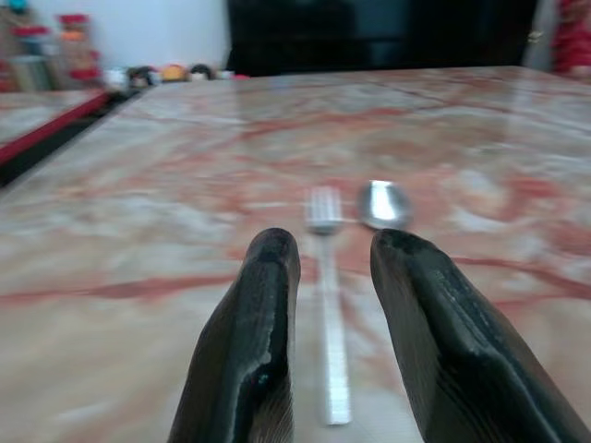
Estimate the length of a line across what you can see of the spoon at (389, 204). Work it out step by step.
Real size ≈ 3.9 cm
Edges: (358, 204), (409, 204)
Size in the image = 409 - 358 = 51 px
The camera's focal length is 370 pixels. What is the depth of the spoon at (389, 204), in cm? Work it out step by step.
Depth = focal length * real size / size in the image = 370 * 3.9 / 51 = 28.3 cm
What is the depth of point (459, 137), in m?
0.447
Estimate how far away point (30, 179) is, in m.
0.398
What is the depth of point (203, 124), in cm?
54.4
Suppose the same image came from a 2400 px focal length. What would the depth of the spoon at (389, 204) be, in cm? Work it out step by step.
Depth = focal length * real size / size in the image = 2400 * 3.9 / 51 = 183.5 cm
